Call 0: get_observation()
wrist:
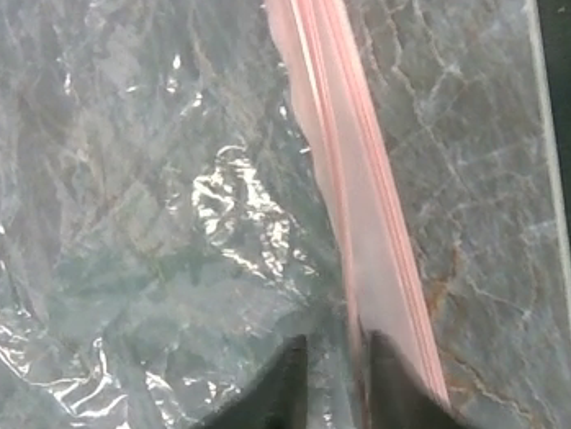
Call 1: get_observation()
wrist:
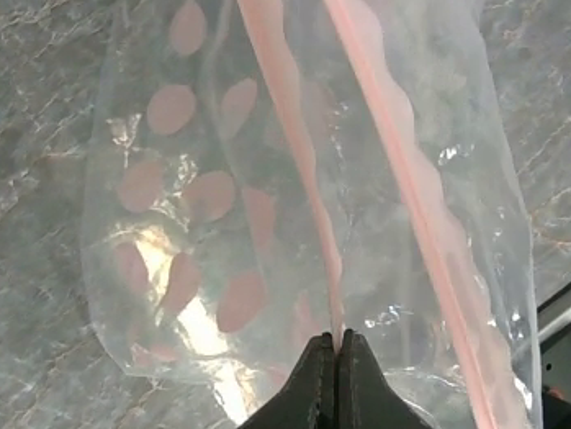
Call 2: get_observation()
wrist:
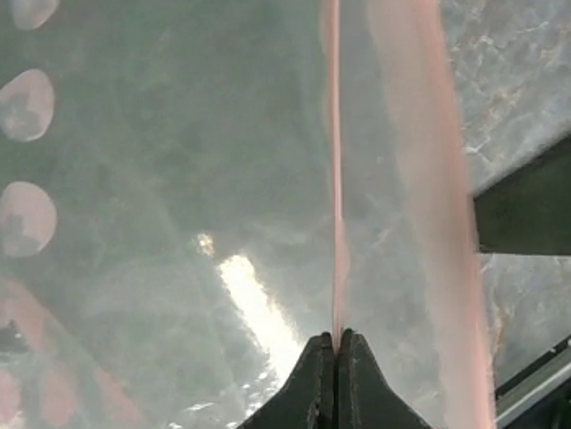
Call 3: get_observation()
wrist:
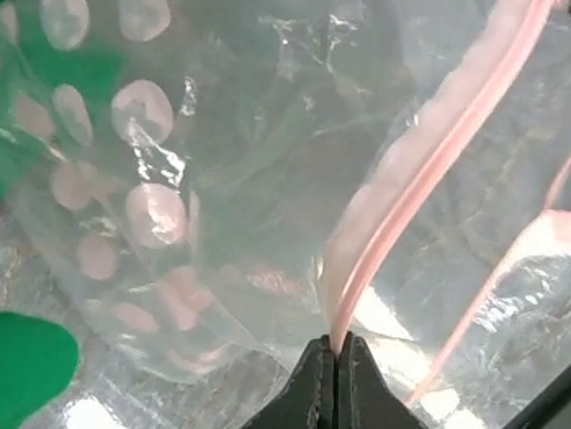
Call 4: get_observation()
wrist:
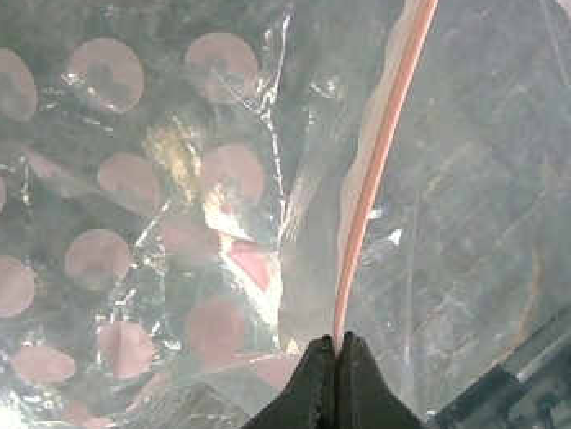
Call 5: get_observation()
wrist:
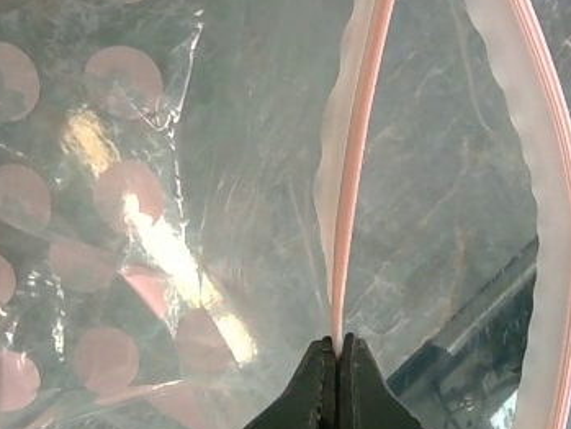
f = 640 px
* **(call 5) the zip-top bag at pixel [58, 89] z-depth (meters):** 0.333
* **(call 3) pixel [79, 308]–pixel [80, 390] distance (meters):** 0.053
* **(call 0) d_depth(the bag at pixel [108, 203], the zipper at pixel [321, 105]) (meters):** 0.036
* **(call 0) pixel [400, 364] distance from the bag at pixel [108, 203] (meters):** 0.095
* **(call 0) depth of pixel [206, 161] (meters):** 0.162
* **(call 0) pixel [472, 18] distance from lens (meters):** 0.127
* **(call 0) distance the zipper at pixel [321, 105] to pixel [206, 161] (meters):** 0.035
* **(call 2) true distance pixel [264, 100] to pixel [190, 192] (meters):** 0.078
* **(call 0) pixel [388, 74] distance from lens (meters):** 0.137
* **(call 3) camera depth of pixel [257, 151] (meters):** 0.454
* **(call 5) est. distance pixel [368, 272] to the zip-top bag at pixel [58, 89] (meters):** 0.226
